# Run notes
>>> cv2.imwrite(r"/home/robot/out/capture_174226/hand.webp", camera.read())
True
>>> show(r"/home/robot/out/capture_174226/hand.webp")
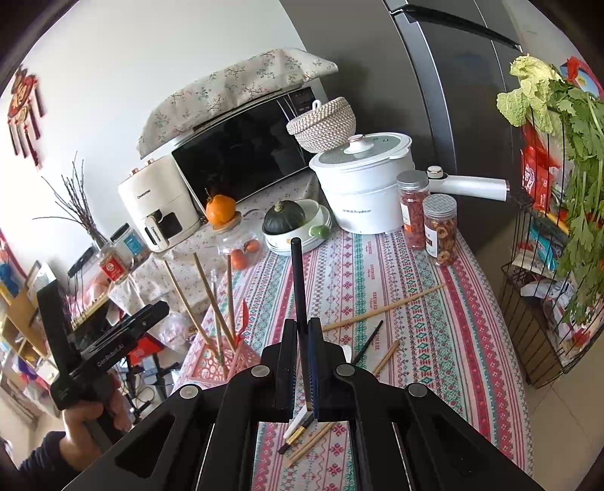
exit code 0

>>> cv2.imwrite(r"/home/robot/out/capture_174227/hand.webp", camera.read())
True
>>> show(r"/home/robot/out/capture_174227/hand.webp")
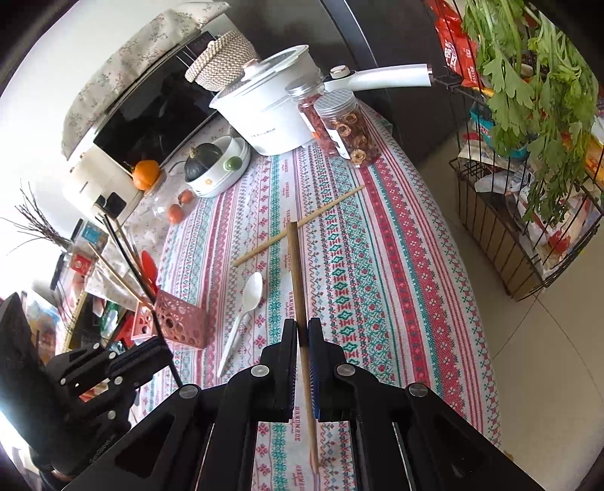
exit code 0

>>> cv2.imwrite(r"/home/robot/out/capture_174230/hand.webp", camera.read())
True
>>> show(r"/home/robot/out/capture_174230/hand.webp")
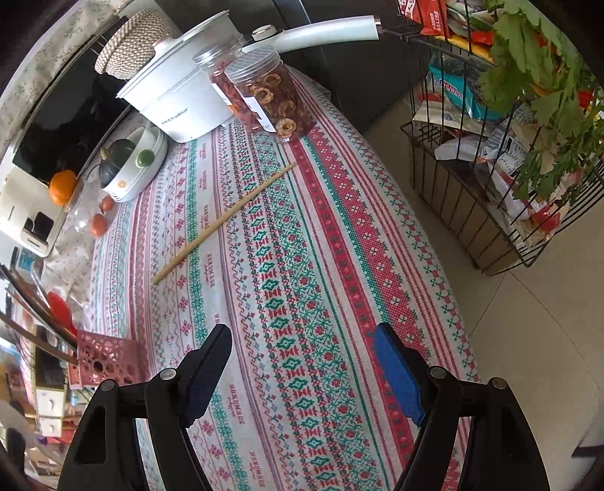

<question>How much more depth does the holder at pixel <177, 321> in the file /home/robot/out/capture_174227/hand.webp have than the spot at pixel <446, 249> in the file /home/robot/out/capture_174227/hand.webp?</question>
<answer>About 78 mm</answer>
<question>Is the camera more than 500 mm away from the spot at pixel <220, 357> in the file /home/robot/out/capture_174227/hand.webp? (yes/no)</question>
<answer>No</answer>
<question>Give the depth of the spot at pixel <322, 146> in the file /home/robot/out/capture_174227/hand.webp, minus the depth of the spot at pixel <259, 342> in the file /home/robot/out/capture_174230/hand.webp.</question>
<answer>168 mm</answer>
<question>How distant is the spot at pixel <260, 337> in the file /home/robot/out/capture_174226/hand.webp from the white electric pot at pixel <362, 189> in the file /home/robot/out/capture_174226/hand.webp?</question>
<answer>About 341 mm</answer>
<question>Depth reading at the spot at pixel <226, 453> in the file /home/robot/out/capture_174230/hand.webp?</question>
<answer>About 169 mm</answer>
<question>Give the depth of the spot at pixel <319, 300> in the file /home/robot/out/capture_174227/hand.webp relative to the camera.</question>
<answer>About 275 mm</answer>
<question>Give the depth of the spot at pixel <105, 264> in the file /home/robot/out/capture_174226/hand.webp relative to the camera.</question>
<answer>About 627 mm</answer>
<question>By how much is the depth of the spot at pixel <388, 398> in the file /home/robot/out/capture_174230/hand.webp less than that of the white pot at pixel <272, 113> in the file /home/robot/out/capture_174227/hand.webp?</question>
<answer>206 mm</answer>
